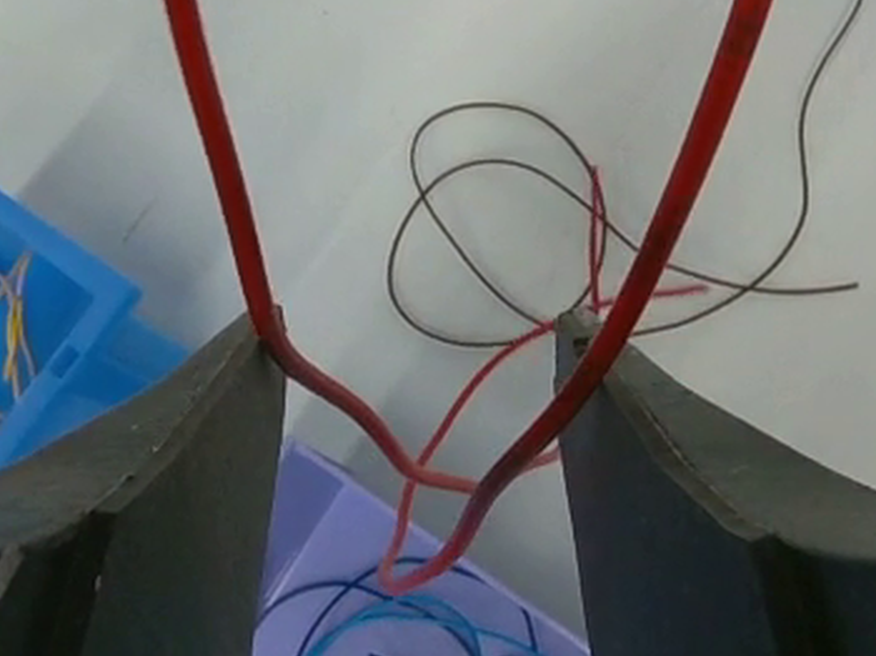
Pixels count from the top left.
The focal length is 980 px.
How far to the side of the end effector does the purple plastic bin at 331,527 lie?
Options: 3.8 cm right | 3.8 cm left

3.8 cm left

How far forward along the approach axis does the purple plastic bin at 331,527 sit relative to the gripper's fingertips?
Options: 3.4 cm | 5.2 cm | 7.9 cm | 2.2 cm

7.9 cm

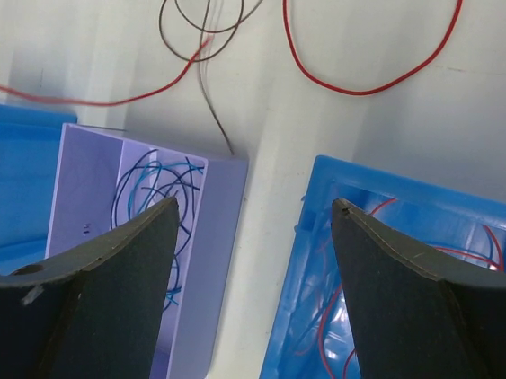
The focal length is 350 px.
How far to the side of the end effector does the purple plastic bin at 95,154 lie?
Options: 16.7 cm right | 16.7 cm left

16.7 cm left

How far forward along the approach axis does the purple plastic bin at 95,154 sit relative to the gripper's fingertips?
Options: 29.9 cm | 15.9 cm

15.9 cm

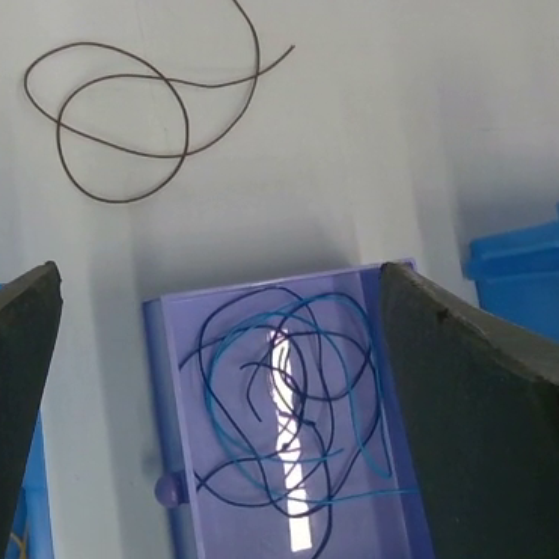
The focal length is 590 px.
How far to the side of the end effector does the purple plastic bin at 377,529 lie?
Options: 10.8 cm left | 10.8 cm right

10.8 cm right

